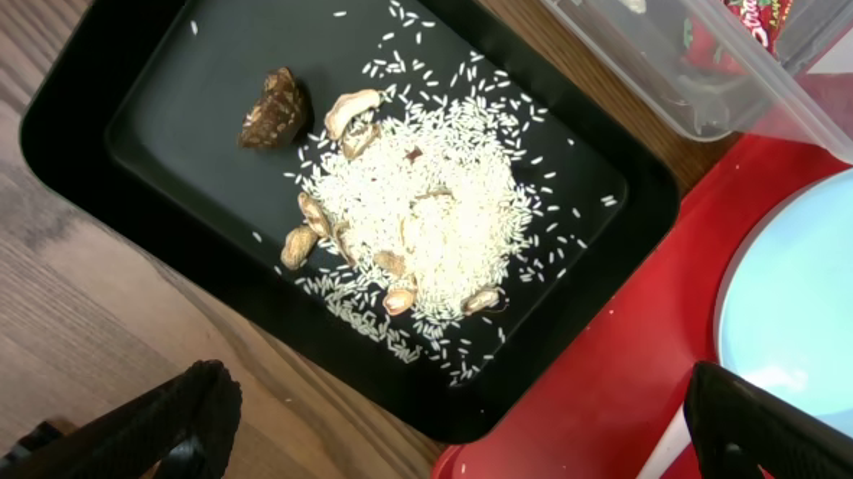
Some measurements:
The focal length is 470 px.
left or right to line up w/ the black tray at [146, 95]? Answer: left
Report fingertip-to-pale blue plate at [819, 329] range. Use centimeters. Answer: 29.6
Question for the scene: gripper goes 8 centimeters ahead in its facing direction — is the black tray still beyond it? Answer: yes
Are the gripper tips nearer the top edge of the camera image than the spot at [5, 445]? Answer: yes
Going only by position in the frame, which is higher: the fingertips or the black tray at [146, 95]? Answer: the black tray at [146, 95]
